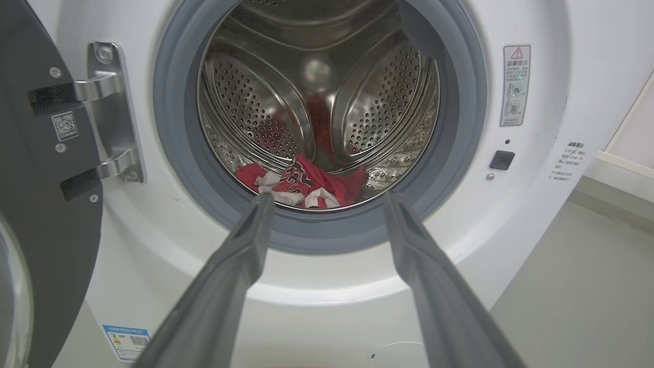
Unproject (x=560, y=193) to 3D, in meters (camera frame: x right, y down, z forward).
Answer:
(0.281, 0.011, 0.326)

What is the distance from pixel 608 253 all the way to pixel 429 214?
113.1 cm

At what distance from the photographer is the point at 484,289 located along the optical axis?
0.414m

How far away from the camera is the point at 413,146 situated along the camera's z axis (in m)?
0.667

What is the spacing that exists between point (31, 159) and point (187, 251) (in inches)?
8.16

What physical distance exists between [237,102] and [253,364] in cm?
55.8

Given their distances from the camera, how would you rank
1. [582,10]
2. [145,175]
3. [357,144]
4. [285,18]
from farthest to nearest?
[357,144]
[285,18]
[145,175]
[582,10]

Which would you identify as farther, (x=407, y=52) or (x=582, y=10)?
(x=407, y=52)

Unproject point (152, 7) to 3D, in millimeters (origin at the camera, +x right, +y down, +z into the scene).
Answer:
(-149, -151, 238)

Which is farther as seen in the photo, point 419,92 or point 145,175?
point 419,92

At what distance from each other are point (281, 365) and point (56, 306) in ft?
1.224

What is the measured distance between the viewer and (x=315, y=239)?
38.1cm

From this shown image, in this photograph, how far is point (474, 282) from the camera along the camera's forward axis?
1.325 feet

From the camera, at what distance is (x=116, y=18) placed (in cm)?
24.1

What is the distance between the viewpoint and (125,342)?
46.1cm

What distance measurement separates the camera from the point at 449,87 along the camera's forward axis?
0.300 metres

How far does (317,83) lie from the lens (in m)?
0.656

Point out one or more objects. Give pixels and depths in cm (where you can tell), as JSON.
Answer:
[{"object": "clothes", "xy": [307, 184]}, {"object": "steel drum", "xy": [318, 88], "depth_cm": 66.3}]
